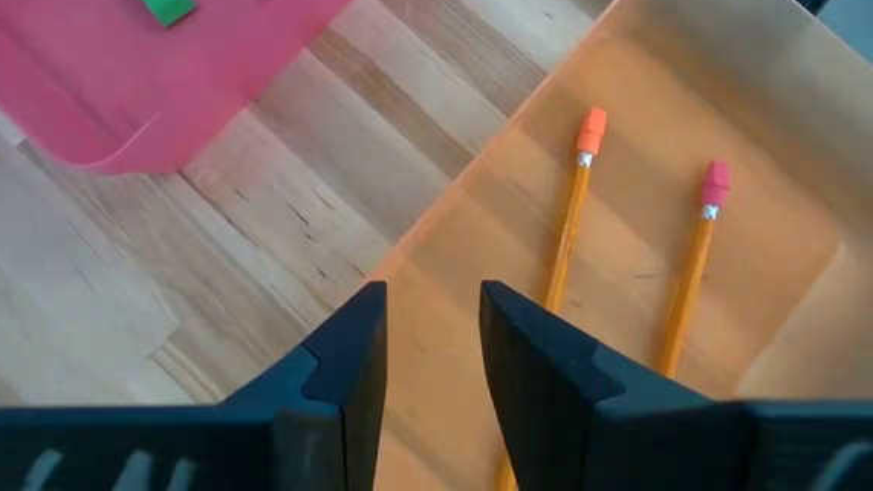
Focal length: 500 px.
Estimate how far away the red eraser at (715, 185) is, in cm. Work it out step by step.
True size: about 2.2 cm
Endpoints: (713, 204), (718, 161)
Size in the image = sqrt((718 - 713)^2 + (204 - 161)^2) = 43 px
Depth = focal length * true size / size in the image = 500 * 2.2 / 43 = 25.6 cm
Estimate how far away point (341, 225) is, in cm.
24.5
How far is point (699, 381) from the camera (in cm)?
24.6
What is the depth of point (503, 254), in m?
0.248
